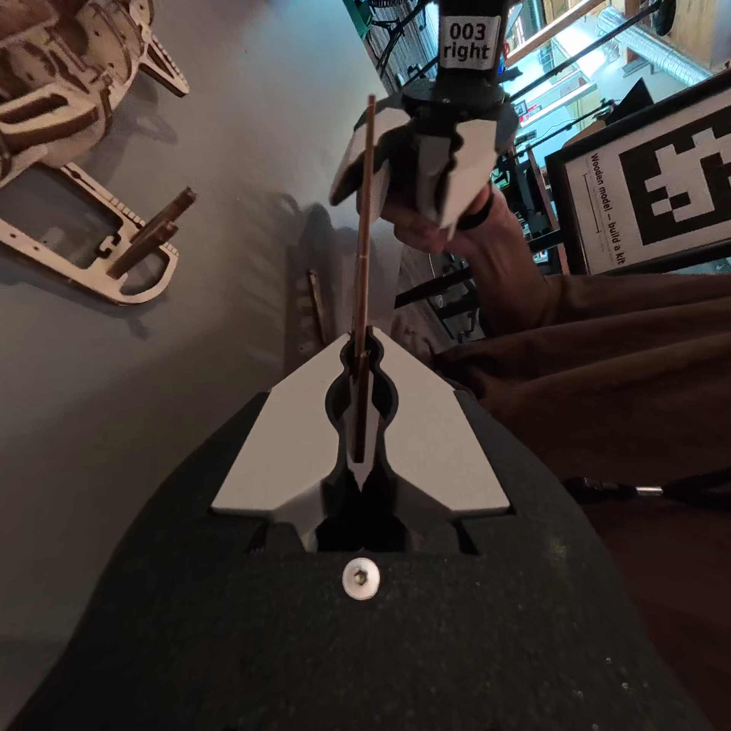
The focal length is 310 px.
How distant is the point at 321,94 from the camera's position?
286mm

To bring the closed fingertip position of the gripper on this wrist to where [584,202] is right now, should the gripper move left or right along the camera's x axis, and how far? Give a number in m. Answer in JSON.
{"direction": "right", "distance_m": 0.347}

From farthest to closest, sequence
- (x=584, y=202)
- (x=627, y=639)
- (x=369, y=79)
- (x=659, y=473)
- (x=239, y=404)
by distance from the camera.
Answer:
(x=584, y=202) > (x=369, y=79) > (x=659, y=473) > (x=239, y=404) > (x=627, y=639)

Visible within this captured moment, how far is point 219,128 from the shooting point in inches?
6.88

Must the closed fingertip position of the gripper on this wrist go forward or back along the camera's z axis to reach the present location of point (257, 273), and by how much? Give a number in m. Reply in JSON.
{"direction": "forward", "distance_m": 0.022}

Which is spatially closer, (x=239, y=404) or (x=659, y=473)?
(x=239, y=404)

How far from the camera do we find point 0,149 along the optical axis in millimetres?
69

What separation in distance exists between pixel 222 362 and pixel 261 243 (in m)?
0.080

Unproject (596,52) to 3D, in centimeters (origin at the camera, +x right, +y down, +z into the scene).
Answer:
(312.3, -423.8, 415.5)

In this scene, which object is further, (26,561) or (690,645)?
(690,645)

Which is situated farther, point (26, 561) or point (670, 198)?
point (670, 198)

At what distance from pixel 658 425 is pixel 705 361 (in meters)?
0.064

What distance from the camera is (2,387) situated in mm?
87

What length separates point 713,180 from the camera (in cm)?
40.7

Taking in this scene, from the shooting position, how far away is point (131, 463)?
0.108 meters

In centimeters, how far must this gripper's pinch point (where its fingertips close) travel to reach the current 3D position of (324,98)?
27.5

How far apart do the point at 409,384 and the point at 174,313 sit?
10.5cm

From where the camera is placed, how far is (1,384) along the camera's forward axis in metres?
0.087

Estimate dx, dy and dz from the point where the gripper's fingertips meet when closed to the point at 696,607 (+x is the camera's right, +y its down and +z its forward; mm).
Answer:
(197, 158, 30)

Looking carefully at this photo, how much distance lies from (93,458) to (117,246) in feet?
0.247

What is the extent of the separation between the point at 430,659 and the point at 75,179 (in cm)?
16.4

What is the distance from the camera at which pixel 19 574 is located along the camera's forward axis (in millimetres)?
82

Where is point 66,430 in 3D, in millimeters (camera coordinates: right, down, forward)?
(-94, 20, 96)

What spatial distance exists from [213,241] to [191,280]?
0.093ft

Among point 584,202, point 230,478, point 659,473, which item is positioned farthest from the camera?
point 584,202

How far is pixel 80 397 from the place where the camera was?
10.1 centimetres

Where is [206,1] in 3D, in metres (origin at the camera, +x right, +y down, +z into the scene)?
(-0.098, -0.224, 0.189)
